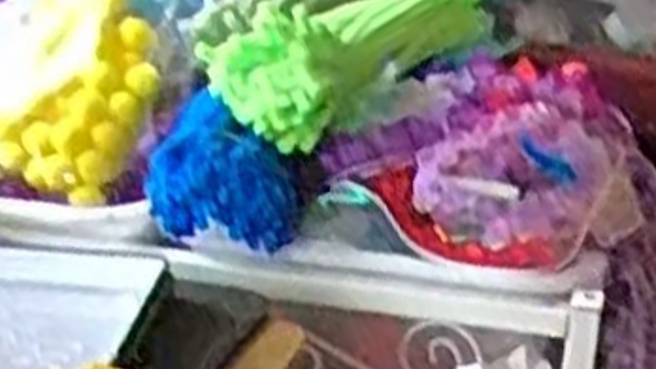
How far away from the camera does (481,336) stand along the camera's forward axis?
2.362ft

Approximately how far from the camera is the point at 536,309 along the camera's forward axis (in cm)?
71.2

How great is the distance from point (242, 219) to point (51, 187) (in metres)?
0.129

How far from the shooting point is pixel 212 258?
71.7 centimetres

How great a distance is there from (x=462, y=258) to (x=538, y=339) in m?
0.058

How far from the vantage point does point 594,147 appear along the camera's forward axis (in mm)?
750

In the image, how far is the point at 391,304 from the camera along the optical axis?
727mm

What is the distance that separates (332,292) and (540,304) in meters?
0.107

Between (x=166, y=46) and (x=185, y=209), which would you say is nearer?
(x=185, y=209)

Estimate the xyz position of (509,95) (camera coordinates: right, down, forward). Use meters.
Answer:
(0.097, -0.048, 0.743)

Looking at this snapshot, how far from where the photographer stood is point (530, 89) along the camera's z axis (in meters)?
0.763

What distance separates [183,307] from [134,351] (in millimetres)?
45

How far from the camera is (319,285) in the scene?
724 mm

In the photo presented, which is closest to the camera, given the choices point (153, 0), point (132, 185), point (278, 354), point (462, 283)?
point (278, 354)

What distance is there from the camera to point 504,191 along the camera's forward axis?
2.323ft

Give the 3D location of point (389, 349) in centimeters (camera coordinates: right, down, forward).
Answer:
(3.2, 8.7, 73.2)

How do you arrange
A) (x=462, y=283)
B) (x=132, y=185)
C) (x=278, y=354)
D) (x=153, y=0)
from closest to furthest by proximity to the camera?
1. (x=278, y=354)
2. (x=462, y=283)
3. (x=132, y=185)
4. (x=153, y=0)

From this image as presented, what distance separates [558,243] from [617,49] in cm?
30.5

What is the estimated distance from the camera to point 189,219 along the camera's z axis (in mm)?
719

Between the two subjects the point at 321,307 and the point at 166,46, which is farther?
the point at 166,46

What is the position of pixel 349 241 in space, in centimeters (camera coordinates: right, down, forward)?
(1.1, 3.0, 72.3)

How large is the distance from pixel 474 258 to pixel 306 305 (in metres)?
0.090

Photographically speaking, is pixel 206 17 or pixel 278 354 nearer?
pixel 278 354
